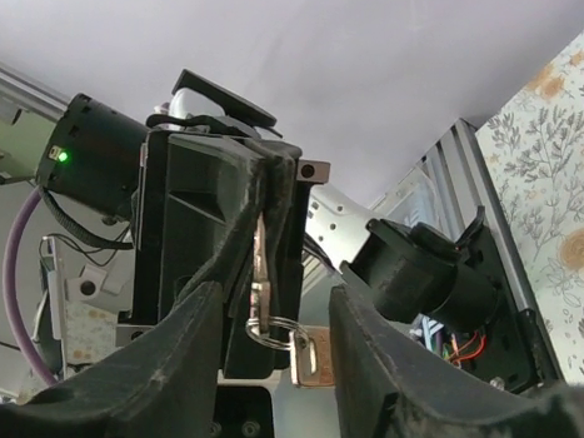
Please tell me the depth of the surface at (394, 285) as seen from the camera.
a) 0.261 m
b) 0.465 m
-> b) 0.465 m
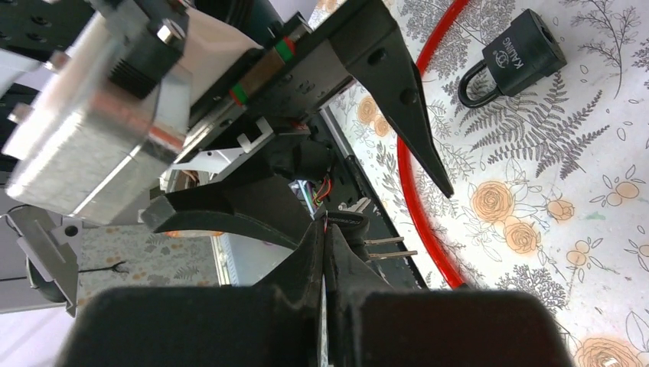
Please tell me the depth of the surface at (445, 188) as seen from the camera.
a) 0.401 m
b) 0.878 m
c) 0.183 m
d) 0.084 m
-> c) 0.183 m
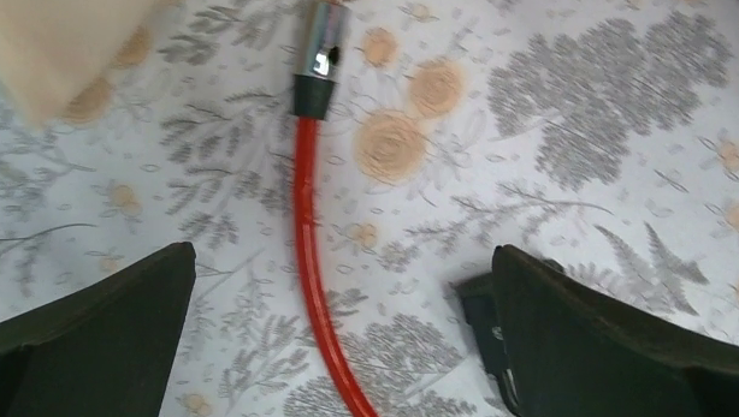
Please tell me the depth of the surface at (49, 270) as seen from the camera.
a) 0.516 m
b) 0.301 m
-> b) 0.301 m
